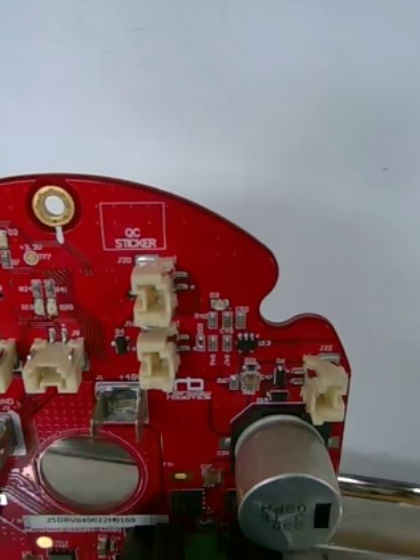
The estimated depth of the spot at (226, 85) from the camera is 5.7 inches.
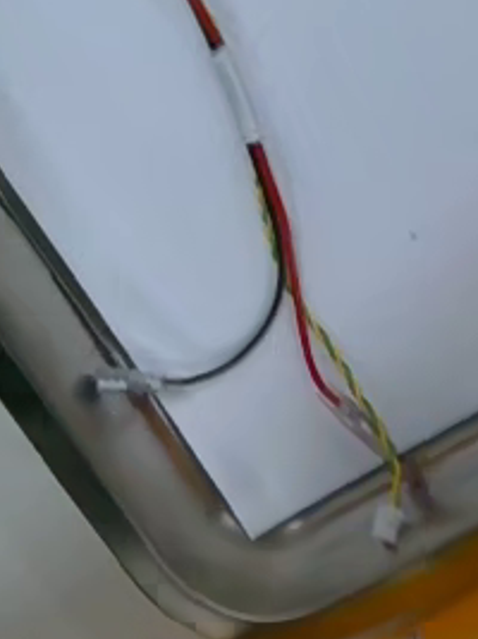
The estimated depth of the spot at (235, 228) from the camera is 9.3 inches.
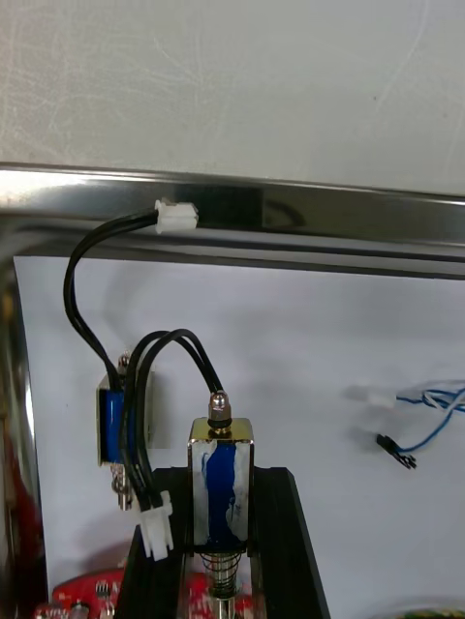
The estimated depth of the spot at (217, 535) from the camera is 3.7 inches.
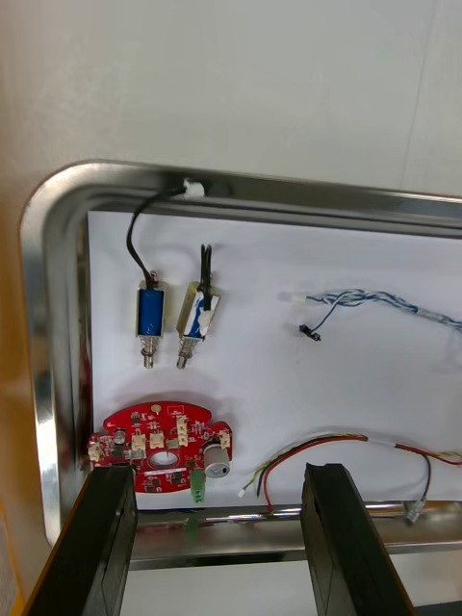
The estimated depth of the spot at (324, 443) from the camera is 10.7 inches.
